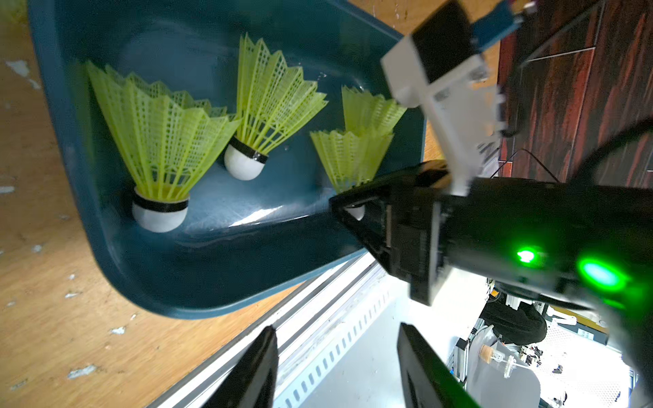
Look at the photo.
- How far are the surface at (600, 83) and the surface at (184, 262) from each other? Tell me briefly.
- 76.7 cm or so.
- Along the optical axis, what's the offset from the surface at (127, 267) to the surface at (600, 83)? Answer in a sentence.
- The surface at (600, 83) sits 36.4 cm further back.
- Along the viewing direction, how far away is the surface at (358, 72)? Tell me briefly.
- Estimated at 22.3 cm.
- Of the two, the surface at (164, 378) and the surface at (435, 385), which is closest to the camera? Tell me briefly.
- the surface at (435, 385)
